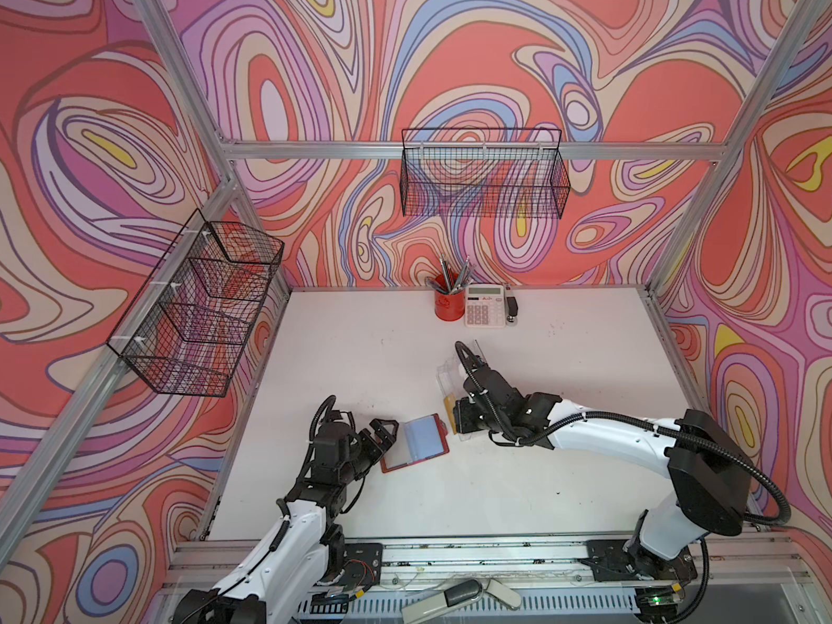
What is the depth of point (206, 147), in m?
0.89
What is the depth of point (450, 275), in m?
1.11
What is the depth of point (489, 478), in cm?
85.9
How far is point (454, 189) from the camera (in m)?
1.05
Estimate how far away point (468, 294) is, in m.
1.18
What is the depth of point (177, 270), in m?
0.73
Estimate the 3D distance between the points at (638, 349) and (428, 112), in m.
0.83
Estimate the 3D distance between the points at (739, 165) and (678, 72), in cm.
27.3
